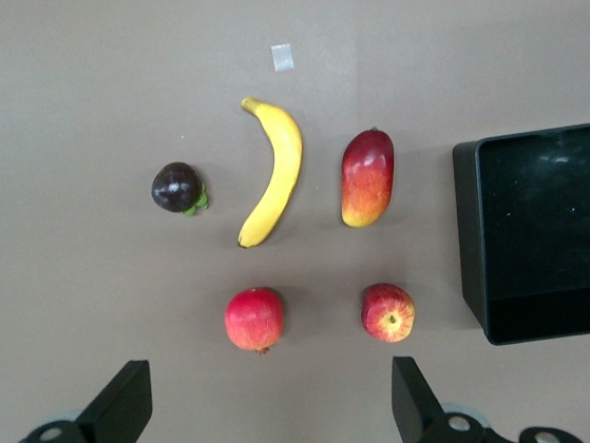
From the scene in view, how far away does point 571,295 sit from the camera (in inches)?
21.25

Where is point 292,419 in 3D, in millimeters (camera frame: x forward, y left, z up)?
(614, 3, -296)

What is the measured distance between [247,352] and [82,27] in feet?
1.58

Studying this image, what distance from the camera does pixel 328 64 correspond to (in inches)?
19.85

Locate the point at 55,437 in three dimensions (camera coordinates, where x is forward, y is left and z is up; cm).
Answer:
(10.3, 6.0, -5.4)

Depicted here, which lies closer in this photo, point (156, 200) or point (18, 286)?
point (156, 200)

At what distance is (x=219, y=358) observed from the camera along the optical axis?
59.6 cm

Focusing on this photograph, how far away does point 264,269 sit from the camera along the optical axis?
56.4 cm

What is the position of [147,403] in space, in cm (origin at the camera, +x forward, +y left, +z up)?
(14.9, 5.4, -6.6)

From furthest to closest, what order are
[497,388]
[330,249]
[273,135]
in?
1. [497,388]
2. [330,249]
3. [273,135]

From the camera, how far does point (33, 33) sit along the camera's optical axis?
0.51 meters

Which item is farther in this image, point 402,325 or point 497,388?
point 497,388

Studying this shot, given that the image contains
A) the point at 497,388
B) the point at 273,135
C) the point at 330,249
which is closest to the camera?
the point at 273,135

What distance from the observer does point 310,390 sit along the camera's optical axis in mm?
603

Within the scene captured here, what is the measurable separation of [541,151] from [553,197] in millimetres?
64

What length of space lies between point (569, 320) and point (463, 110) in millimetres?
285

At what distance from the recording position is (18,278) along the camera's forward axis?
579 mm

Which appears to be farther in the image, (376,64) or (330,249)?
(330,249)

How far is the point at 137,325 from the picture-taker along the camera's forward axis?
23.17 inches

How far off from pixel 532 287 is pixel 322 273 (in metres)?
0.29

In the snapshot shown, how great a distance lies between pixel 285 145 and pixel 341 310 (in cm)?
24.3

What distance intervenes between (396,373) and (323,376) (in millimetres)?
483

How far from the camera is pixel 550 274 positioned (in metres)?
0.55
